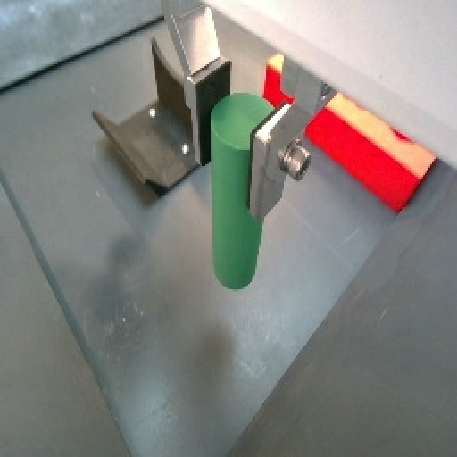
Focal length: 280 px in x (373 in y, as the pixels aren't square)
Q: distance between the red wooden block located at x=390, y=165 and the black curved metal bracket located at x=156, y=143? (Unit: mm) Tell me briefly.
Estimated: 292 millimetres.

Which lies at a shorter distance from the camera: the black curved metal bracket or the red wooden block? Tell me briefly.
the red wooden block

